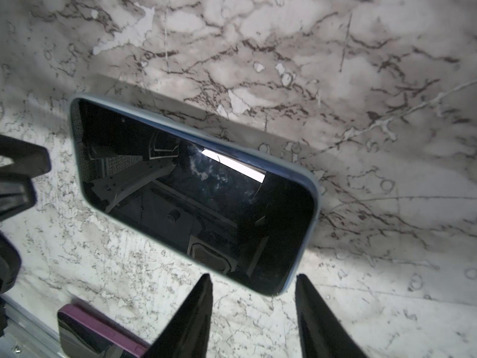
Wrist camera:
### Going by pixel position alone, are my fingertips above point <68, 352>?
yes

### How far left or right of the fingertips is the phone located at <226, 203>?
1.4 centimeters to the left

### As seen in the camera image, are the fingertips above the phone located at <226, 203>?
no

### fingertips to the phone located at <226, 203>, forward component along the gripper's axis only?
2.9 centimeters

